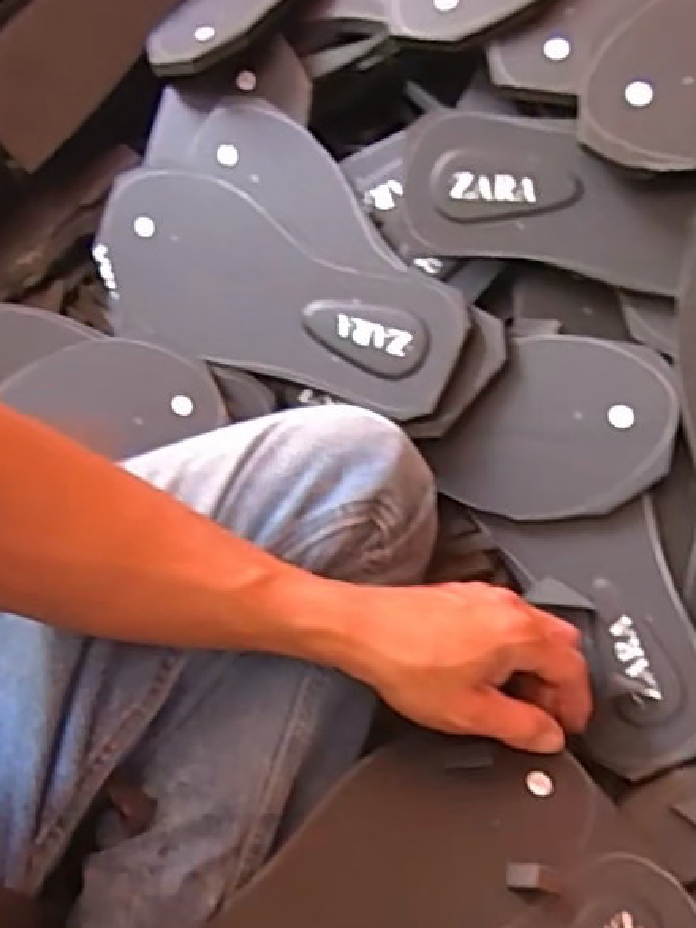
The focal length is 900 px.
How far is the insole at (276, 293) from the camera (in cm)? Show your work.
Edge pixels: (98, 232), (464, 347)
Real size ≈ 23.3 cm
Size in the image = √((464 − 98)² + (347 − 232)²) = 384 px
Depth = focal length × real size ÷ size in the image = 900 × 23.3 ÷ 384 = 54.6 cm
